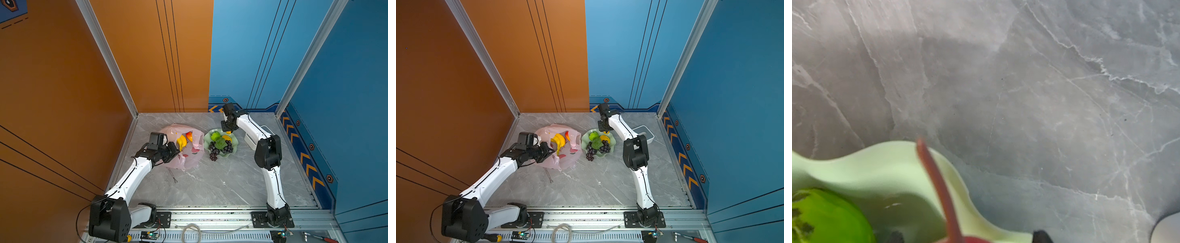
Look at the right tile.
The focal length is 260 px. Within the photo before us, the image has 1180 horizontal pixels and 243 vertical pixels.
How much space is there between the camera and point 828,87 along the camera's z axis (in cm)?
17.0

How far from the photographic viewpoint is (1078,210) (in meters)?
0.194

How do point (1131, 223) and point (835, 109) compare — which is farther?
point (1131, 223)

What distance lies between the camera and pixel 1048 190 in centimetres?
19.0

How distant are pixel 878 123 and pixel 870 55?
4.3 centimetres

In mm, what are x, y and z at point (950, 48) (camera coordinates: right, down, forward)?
(-24, -47, 174)

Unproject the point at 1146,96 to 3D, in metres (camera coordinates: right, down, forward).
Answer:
(0.112, -0.018, 0.189)

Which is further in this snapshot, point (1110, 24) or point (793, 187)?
point (1110, 24)

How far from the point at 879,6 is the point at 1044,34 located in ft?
0.372

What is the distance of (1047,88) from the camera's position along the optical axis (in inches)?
7.20

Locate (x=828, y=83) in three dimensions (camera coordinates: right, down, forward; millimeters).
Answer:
(-105, -25, 170)

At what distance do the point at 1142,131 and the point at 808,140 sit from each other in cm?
22.9

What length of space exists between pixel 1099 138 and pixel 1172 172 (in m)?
0.057

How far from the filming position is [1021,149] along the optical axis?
18.6 cm

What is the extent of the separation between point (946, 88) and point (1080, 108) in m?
0.094

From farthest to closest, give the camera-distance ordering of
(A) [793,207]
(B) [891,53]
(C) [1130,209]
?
1. (C) [1130,209]
2. (B) [891,53]
3. (A) [793,207]

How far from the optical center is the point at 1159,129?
7.59 inches

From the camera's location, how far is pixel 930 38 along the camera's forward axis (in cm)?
17.2

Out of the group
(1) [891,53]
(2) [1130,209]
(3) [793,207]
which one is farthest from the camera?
(2) [1130,209]

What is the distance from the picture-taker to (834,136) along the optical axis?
0.569 ft

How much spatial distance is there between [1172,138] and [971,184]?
5.70 inches

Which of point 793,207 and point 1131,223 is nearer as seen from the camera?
point 793,207

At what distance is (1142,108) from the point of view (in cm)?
19.0
